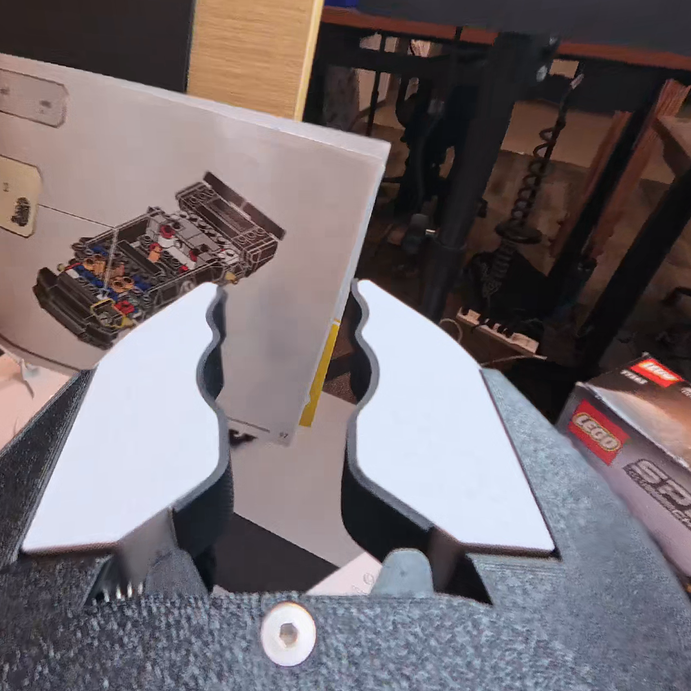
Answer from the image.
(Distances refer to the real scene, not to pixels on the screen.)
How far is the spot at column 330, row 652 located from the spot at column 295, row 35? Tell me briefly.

About 183 mm.

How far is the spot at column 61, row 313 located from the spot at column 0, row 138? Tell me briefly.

About 82 mm.

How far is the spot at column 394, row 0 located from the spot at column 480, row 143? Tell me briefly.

About 106 mm.

